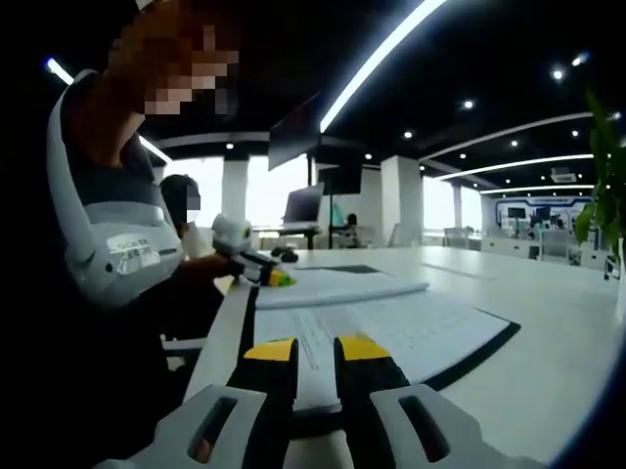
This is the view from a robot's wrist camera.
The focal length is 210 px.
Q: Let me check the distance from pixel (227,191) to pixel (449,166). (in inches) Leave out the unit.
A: 234.3
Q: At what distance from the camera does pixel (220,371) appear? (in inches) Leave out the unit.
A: 5.4
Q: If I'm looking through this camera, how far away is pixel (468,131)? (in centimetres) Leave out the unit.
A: 279.9
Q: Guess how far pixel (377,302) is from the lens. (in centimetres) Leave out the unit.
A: 31.0
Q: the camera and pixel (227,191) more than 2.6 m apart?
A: Yep.
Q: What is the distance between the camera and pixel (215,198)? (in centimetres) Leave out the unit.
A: 440.1
